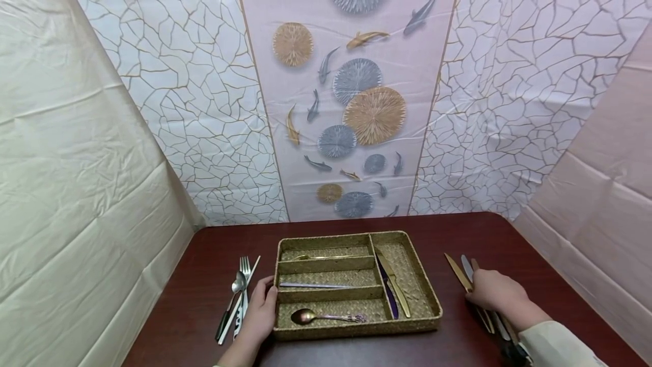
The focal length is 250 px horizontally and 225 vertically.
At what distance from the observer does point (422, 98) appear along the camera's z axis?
570 mm

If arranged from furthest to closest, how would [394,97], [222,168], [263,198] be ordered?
[263,198], [222,168], [394,97]

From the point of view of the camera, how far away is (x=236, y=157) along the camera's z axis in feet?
2.100

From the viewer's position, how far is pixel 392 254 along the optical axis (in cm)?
68.6

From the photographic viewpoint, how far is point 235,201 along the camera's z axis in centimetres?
73.9

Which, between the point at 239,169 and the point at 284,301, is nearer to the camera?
the point at 284,301

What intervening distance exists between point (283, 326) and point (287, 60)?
2.059 feet

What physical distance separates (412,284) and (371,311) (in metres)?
0.126

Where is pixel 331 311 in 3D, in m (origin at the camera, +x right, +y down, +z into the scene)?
(0.026, 0.326, 0.562)

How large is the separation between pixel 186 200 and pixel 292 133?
430mm

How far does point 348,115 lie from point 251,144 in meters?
0.254

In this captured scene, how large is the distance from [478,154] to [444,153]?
4.08 inches

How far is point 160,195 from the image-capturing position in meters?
0.612

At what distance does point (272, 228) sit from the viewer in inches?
32.35

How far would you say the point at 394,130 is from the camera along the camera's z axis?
615mm

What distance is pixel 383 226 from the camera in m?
0.774

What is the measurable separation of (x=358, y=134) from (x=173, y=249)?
608mm

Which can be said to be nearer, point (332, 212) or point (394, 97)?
point (394, 97)

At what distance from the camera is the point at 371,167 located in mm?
684

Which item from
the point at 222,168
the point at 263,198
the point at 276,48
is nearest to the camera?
the point at 276,48

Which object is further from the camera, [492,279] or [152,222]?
[152,222]

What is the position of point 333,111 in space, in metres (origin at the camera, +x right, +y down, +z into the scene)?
(0.031, -0.186, 0.579)

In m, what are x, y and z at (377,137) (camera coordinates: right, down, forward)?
(0.146, -0.128, 0.627)
